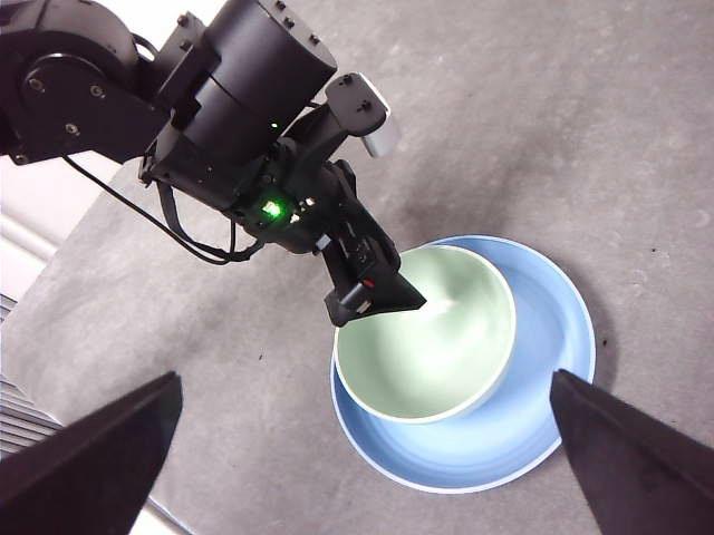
Input: Exercise: find the lateral displacement from the fingertips to the blue plate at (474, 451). Measure in centimetres.
Output: right by 7.4
Input: From the gripper's perspective, how far above or below its aim is the blue plate, in centimetres?
Output: down by 17.3
Input: how far forward must the claw go to be level with the green bowl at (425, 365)
Measure in centimetres. Leave out the unit.
Output: 23.7
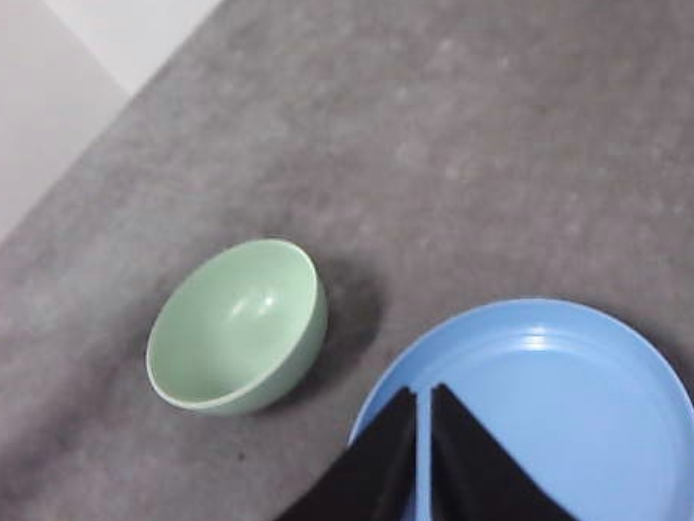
Input: Exercise: find the lateral displacement from the fingertips to the blue plate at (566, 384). Measure in centimetres.
Output: right by 8.7
Input: how far forward must the claw go to be level with the blue plate
Measure in centimetres. Leave out the unit.
Output: 25.7
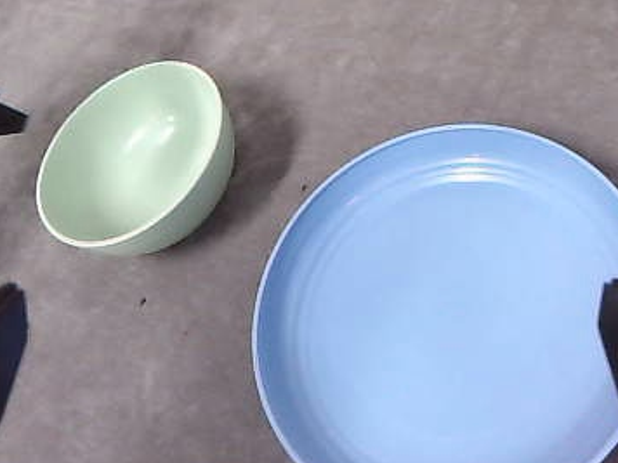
Input: Exercise: find the lateral displacement from the fingertips to the blue plate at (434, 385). Measure in centimetres.
Output: right by 5.8
Input: how far forward must the claw go to be level with the blue plate
Measure in centimetres. Leave out the unit.
Output: 20.0
